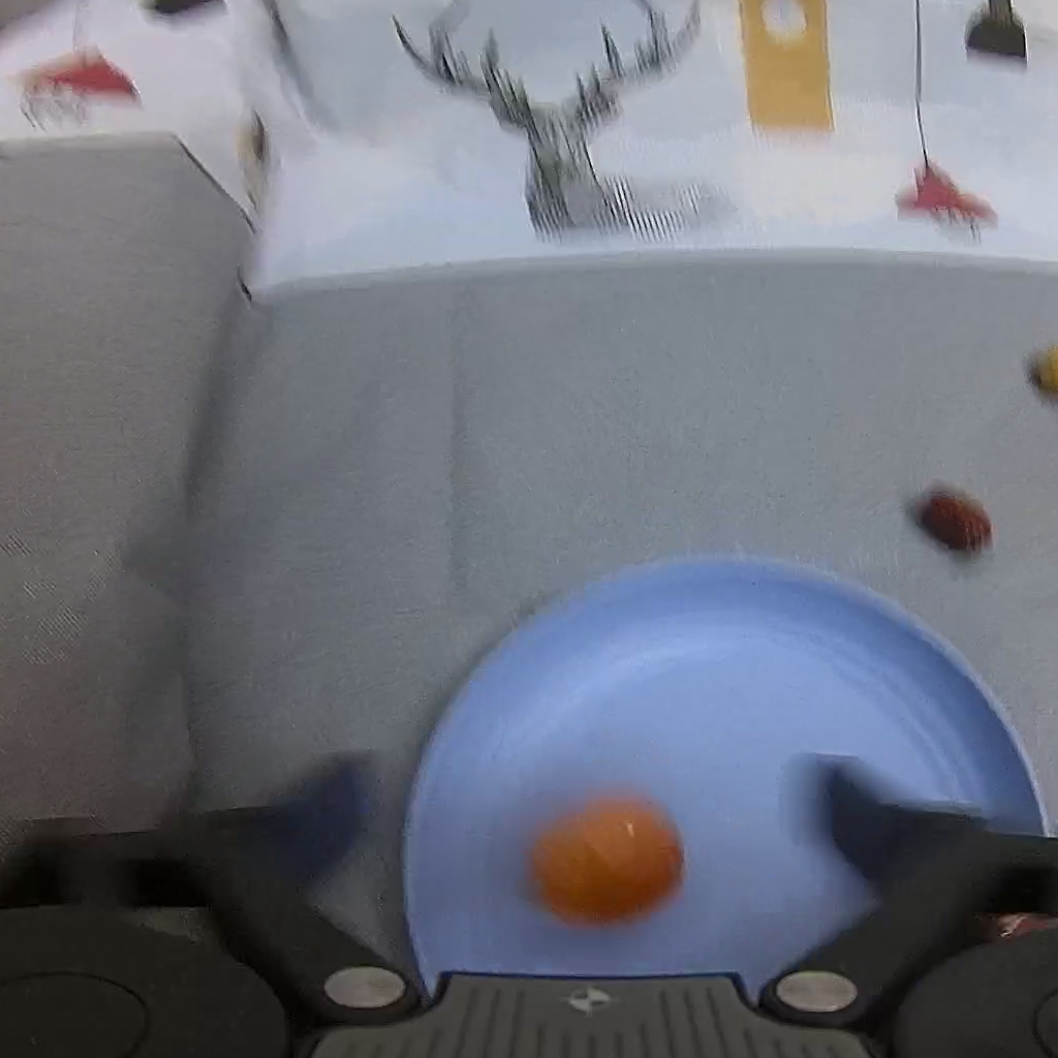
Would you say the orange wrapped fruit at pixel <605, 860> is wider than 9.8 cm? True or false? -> false
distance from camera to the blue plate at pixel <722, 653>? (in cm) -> about 25.7 cm
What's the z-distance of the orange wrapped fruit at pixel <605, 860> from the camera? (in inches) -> about 7.8 in
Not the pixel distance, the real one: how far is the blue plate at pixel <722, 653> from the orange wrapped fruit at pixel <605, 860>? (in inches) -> about 3.4 in
